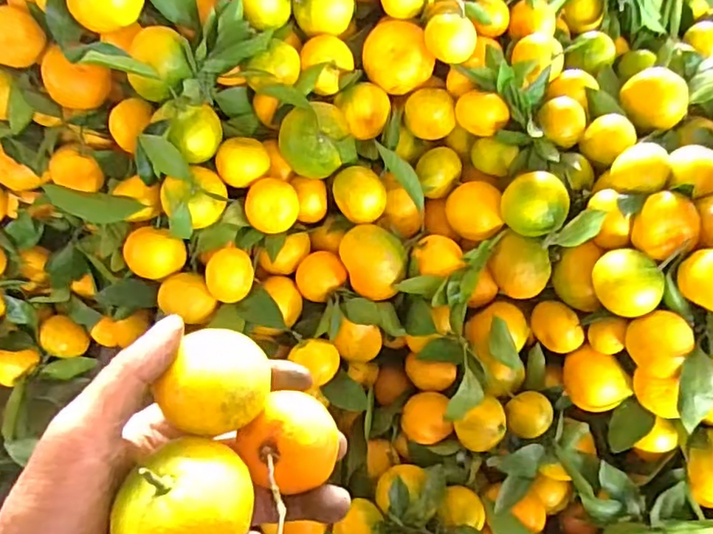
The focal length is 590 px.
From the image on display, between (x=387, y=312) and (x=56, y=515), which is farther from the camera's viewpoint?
(x=387, y=312)

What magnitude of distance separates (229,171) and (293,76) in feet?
0.38

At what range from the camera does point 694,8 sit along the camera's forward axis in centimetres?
74.9

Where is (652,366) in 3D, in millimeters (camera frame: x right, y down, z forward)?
(276, 93, 552)

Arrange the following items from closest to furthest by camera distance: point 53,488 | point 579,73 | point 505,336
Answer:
point 53,488 → point 505,336 → point 579,73

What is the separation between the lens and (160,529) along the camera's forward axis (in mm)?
228

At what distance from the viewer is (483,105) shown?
0.60 metres

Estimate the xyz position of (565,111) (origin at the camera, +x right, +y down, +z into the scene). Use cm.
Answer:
(21.7, -16.2, 61.7)

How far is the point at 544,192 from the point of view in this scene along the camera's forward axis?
564mm

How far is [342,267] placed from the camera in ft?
2.04

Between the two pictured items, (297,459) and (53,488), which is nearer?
(53,488)

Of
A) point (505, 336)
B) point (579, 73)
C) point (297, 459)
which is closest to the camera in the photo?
point (297, 459)

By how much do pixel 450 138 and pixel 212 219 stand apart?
277mm

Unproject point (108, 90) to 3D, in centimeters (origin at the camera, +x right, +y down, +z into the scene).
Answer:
(-26.0, -18.5, 61.9)

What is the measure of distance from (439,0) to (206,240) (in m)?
0.35

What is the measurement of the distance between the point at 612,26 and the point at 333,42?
0.34 meters

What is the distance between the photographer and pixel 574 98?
642mm

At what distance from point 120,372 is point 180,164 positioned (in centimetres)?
35.5

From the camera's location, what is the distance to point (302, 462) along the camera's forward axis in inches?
10.65

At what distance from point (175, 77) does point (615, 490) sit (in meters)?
0.60

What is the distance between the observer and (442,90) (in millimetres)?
615

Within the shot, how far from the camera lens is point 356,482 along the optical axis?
2.068 ft

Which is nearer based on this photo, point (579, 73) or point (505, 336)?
point (505, 336)
